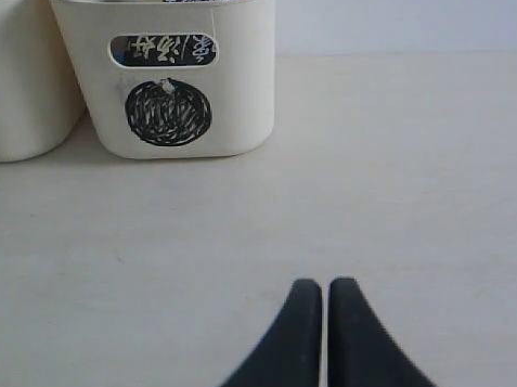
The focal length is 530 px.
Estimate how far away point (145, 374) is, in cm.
29.7
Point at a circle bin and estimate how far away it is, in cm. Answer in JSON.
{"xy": [242, 75], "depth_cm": 42.7}
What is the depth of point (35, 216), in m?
0.406
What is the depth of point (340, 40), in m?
0.656
